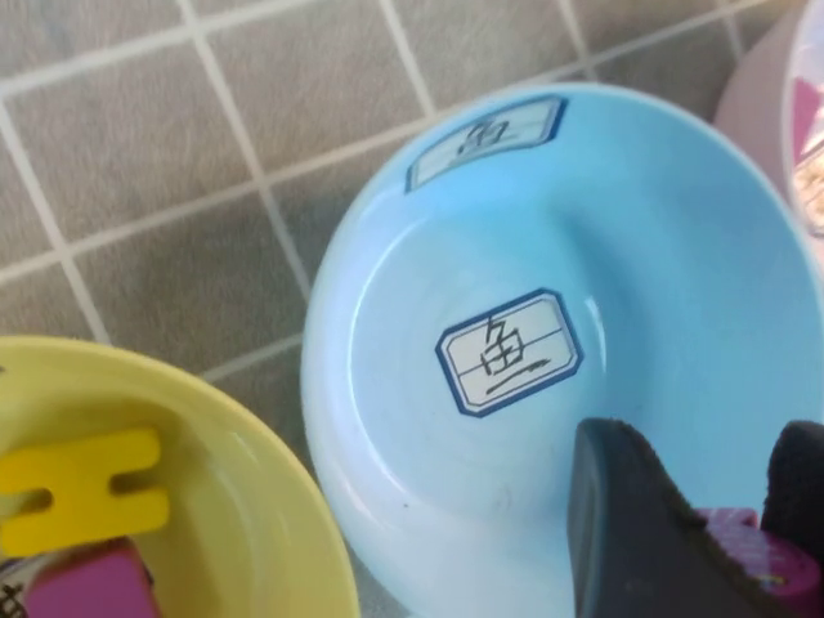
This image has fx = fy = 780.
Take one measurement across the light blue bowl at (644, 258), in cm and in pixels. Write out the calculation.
Actual span ≈ 12.2 cm
Edge pixels: (318, 477), (787, 209)
Span in pixels = √((787 − 318)² + (477 − 209)²) = 540 px
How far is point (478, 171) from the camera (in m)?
0.19
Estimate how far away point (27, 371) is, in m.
0.15
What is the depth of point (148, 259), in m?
0.19
